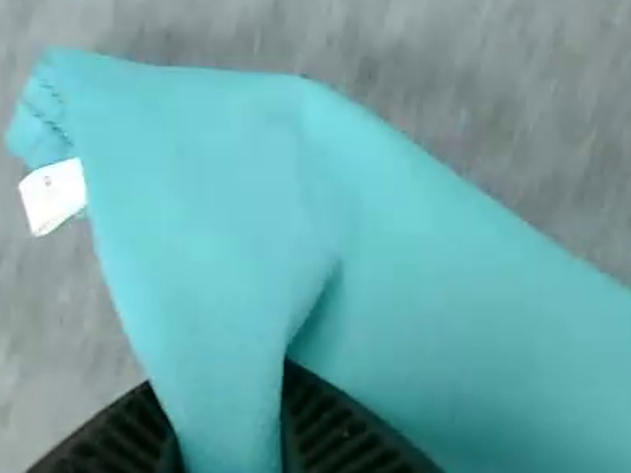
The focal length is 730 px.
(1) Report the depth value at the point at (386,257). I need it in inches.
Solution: ~5.7 inches
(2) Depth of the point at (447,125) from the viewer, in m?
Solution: ~0.176 meters
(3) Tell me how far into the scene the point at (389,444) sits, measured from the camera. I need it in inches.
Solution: ~4.0 inches
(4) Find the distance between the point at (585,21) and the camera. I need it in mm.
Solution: ~172 millimeters
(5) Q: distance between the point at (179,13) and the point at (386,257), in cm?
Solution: ~7.2 centimeters
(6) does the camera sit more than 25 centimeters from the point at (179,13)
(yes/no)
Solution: no
